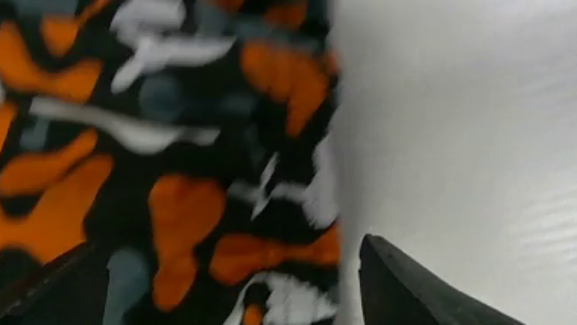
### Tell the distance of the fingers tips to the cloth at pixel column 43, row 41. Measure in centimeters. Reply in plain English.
The gap from the gripper tips to the cloth at pixel column 43, row 41 is around 9.6 cm.

